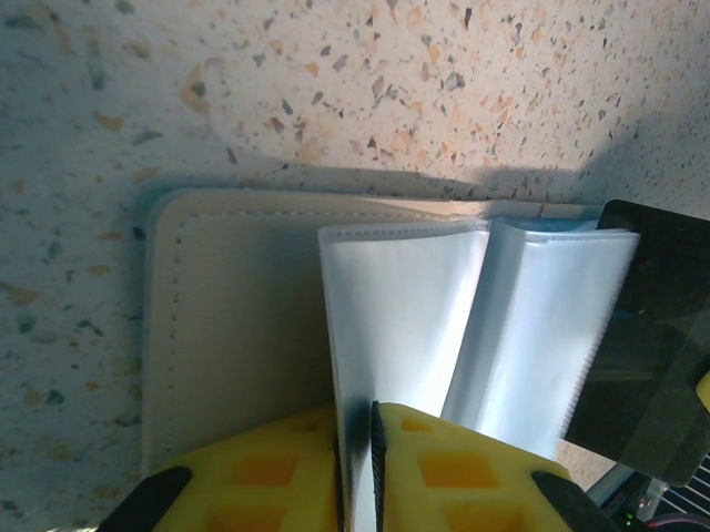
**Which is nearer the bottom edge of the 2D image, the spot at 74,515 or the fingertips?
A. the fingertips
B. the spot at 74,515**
B. the spot at 74,515

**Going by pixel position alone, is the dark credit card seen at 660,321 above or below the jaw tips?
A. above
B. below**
A. above

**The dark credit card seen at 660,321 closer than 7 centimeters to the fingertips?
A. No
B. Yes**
A. No

